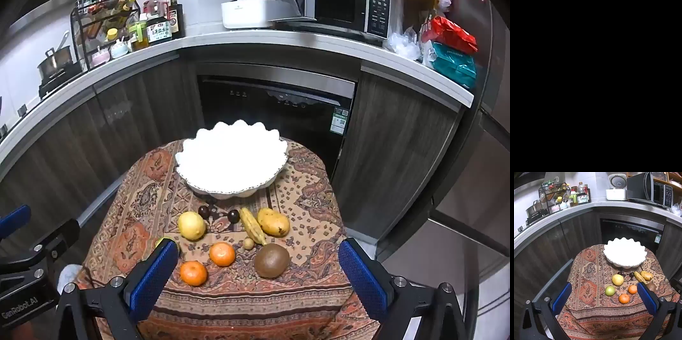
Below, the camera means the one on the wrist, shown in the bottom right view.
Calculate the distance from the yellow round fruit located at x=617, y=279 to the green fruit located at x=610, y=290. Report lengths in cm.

6.7cm

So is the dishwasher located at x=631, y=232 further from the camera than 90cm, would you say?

No

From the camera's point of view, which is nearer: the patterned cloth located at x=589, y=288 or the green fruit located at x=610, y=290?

The green fruit

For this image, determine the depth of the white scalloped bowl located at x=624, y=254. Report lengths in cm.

54.0cm

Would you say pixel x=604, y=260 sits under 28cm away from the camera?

No

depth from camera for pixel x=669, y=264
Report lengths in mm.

562mm

